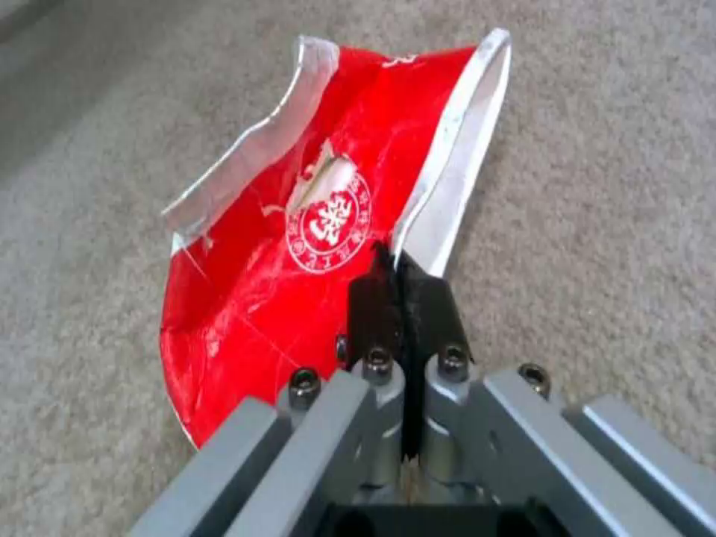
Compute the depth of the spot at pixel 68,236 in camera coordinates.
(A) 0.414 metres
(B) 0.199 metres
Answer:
(B) 0.199 metres
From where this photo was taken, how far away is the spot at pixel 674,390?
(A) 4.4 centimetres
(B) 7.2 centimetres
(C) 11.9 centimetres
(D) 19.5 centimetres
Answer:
(C) 11.9 centimetres
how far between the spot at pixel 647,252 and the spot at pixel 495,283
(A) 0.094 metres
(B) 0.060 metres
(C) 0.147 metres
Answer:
(B) 0.060 metres
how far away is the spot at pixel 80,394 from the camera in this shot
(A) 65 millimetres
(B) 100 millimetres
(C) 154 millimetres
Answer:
(C) 154 millimetres
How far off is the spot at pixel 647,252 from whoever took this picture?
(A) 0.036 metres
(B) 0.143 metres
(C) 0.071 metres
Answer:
(B) 0.143 metres
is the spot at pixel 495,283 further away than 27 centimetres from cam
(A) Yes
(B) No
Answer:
(B) No
